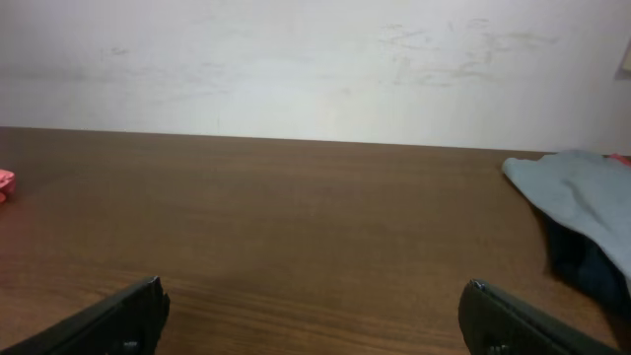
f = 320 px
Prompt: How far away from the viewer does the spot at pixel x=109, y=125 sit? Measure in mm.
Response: roughly 723 mm

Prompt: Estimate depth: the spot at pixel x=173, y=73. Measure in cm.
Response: roughly 63.4 cm

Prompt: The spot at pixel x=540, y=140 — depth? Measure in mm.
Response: roughly 566 mm

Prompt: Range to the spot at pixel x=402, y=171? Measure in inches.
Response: roughly 20.5 in

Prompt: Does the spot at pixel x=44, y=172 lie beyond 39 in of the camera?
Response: no

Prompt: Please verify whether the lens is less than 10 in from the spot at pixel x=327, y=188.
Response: no

